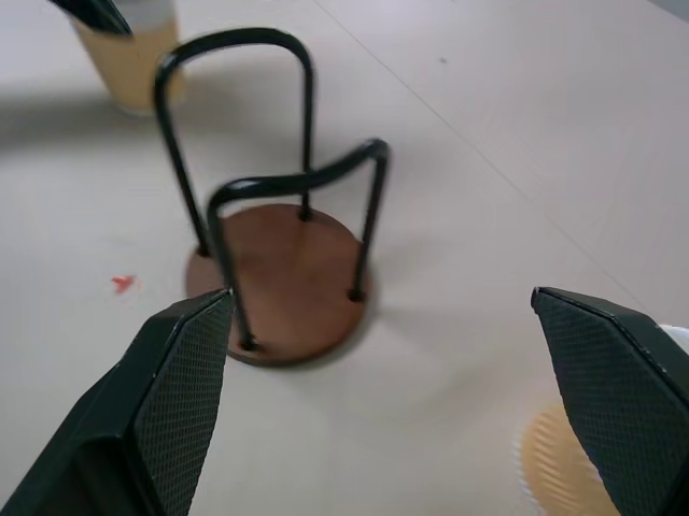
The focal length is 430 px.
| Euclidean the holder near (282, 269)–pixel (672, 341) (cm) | 19.2 |
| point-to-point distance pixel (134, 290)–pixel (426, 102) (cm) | 27.0 |
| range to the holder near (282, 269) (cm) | 24.0 |
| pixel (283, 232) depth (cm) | 25.5 |
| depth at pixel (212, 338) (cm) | 8.7 |
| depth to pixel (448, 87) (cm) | 37.3 |
